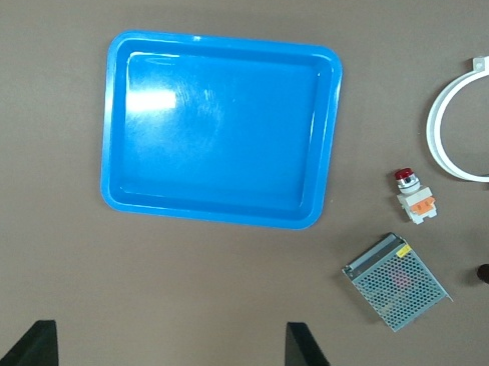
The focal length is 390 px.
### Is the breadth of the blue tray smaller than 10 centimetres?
No.

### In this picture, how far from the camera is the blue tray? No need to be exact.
Approximately 59 centimetres.

